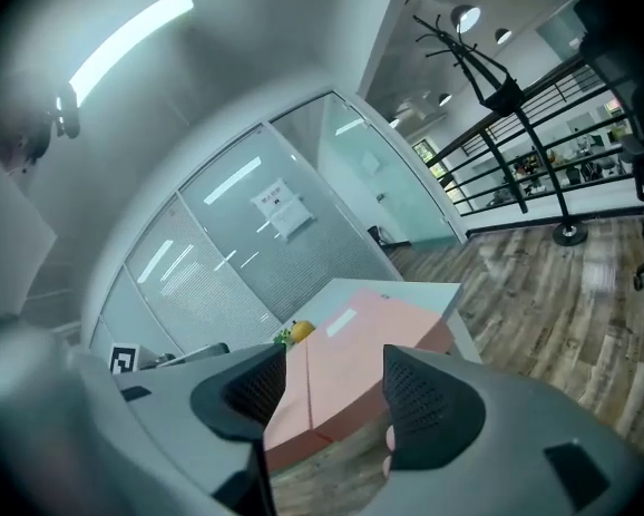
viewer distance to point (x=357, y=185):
8.9 ft
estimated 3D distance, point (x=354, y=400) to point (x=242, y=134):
6.8 ft
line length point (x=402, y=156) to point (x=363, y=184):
3.3 ft
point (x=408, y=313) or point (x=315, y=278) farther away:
point (x=315, y=278)
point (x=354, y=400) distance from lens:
0.6 ft
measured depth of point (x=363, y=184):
8.4 ft
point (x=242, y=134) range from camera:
4.6 ft
